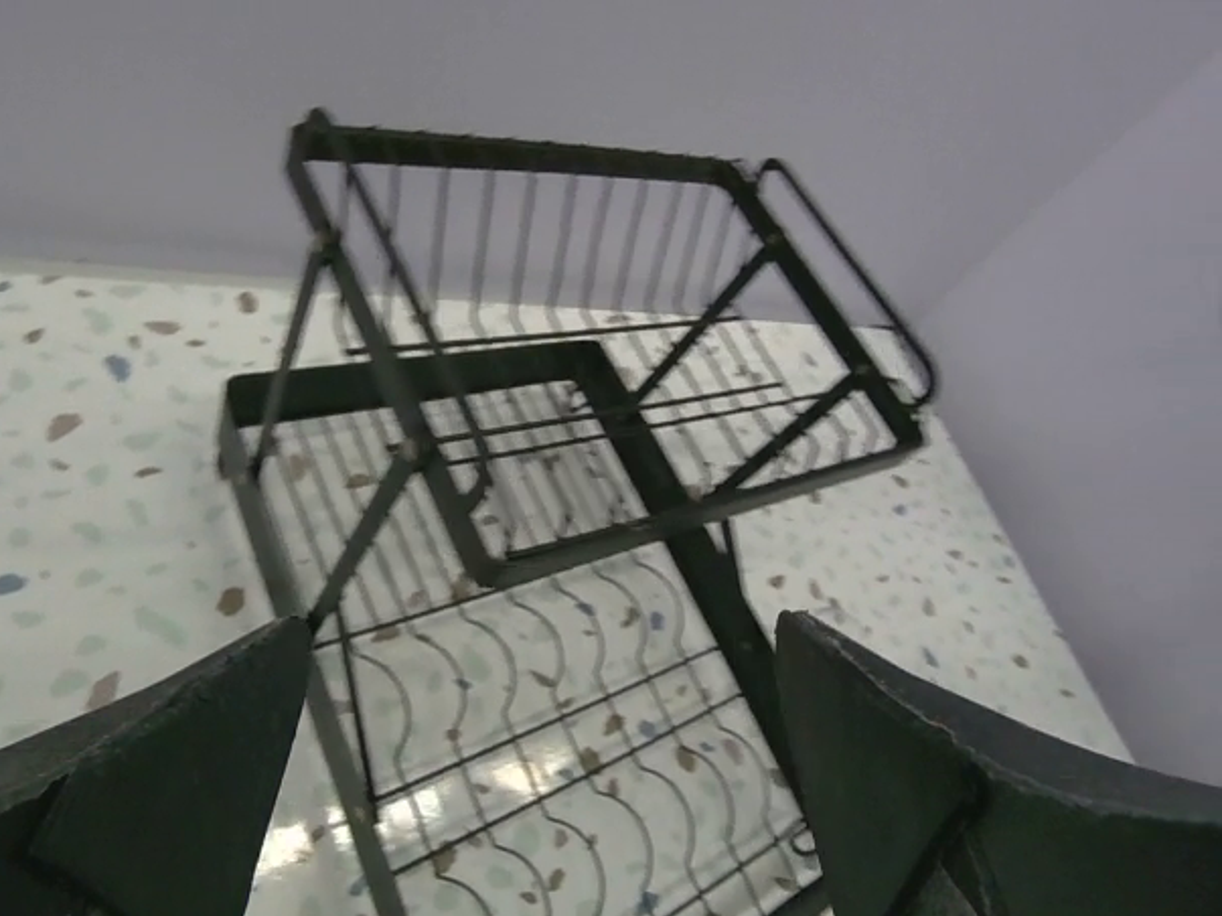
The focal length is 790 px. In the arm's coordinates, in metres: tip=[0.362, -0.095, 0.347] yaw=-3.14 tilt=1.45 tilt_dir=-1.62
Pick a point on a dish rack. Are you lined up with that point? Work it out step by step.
Dish rack: pixel (566, 653)
Where the gripper would land if it went straight down: (290, 876)
Gap right in the picture ≈ 0.150 m
Gap up in the picture ≈ 0.146 m
Picture right, in the arm's axes = (cos(yaw), sin(yaw)) = (cos(-3.14), sin(-3.14)) = (-1.000, -0.002)
Picture up, in the arm's axes = (-sin(yaw), cos(yaw)) = (0.002, -1.000)
Move = gap right × picture right + gap up × picture up = 0.150 × (-1.000, -0.002) + 0.146 × (0.002, -1.000) = (-0.150, -0.146) m
Target = tip + move = (0.362, -0.095) + (-0.150, -0.146) = (0.212, -0.241) m
Distance to move = √((-0.150)² + (-0.146)²) = 0.209 m
Lined up (within 0.02 m)? 0.209 ≥ 0.02, so no
